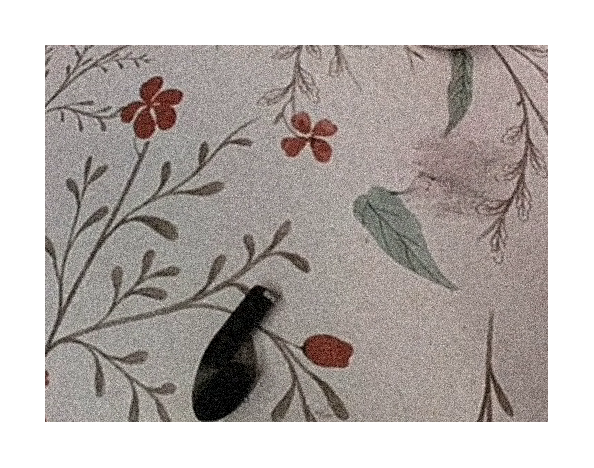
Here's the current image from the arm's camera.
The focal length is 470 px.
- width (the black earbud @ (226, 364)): 0.5 inches
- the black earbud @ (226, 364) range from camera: 4.2 inches
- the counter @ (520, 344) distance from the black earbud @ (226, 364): 2.8 inches
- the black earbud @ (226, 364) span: 1.3 inches
